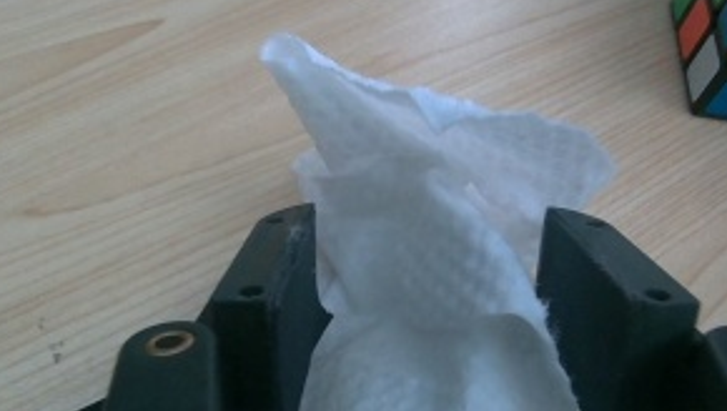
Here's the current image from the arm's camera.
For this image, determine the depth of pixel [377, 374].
9.3 cm
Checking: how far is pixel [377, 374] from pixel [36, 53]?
14.6 cm
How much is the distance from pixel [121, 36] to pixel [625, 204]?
15.6 cm
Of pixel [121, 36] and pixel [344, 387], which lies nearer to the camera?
pixel [344, 387]
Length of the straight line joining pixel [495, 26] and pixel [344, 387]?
13.2 cm
